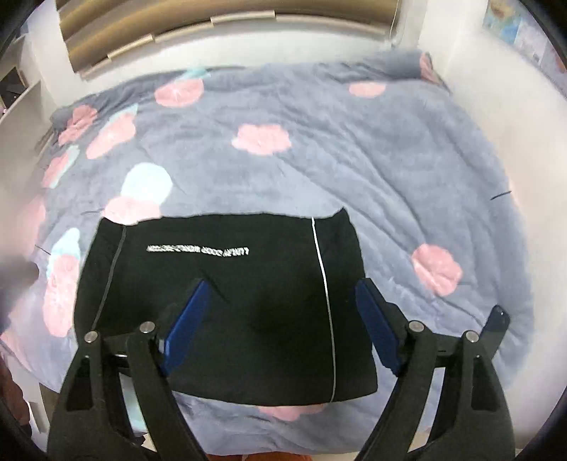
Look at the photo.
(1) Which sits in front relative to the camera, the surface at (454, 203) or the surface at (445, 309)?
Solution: surface at (445, 309)
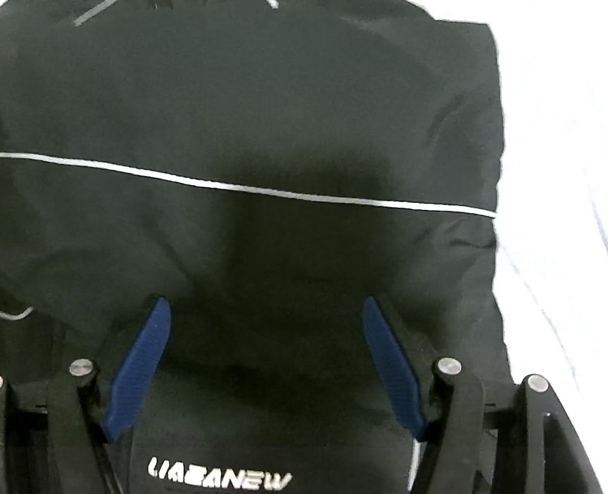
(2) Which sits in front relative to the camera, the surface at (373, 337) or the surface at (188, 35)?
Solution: surface at (373, 337)
